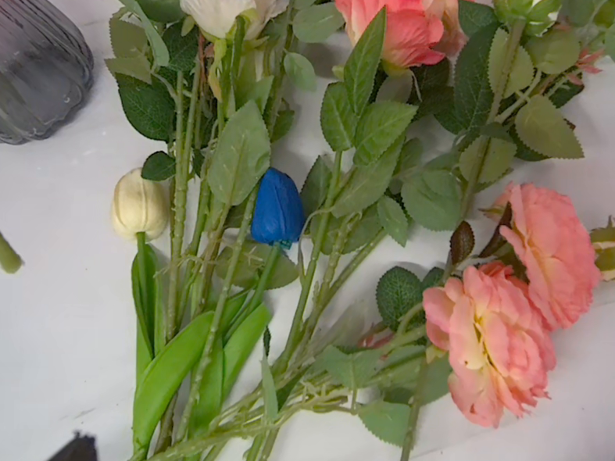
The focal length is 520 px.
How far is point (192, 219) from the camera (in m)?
0.342
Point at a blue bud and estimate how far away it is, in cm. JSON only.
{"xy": [277, 212], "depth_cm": 31.7}
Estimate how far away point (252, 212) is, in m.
0.325
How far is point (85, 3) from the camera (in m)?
0.453
